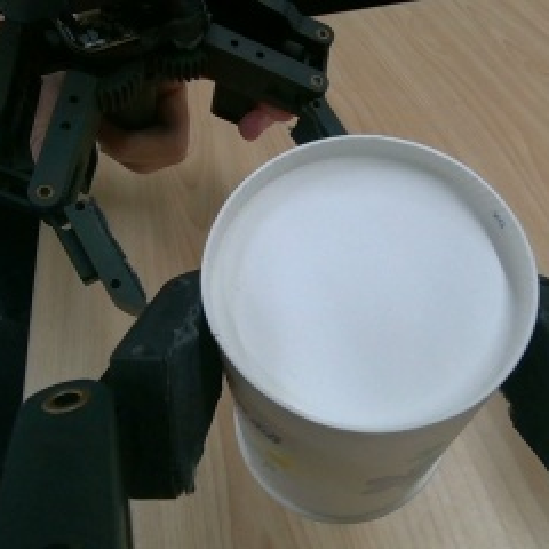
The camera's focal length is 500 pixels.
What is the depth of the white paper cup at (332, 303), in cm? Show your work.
Physical span: about 4.8 cm
Opposite edges: (218, 216), (474, 412)
Span in pixels = sqrt((474 - 218)^2 + (412 - 216)^2) = 322 px
Depth = focal length * physical span / span in pixels = 500 * 4.8 / 322 = 7.5 cm
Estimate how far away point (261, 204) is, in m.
0.08
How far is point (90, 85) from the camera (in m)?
0.17
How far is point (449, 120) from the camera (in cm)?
37.2
